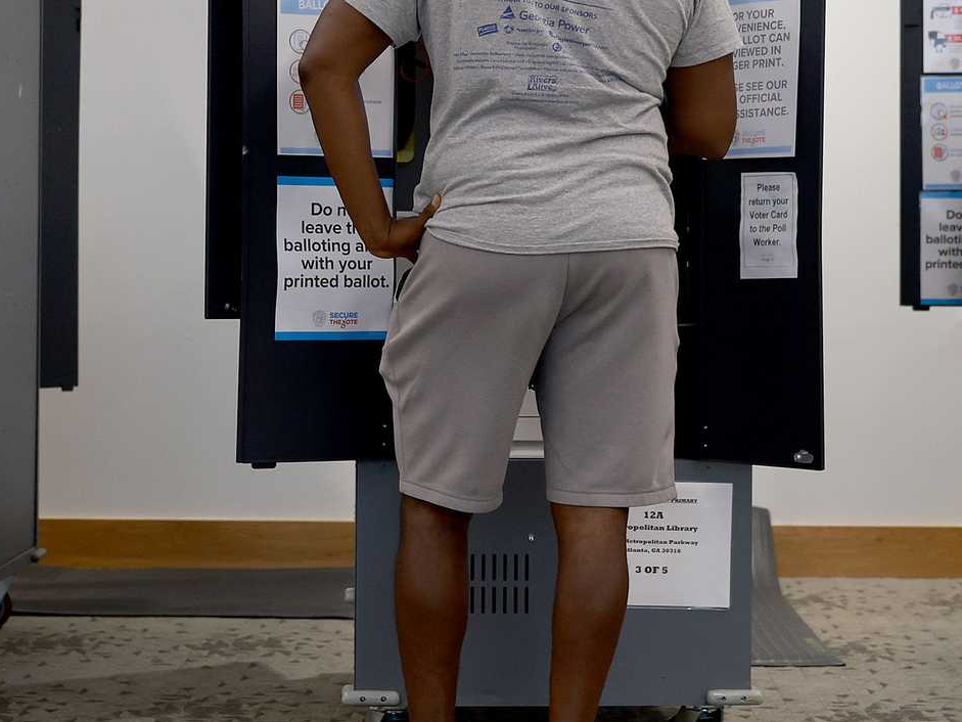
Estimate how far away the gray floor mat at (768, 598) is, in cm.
360.5
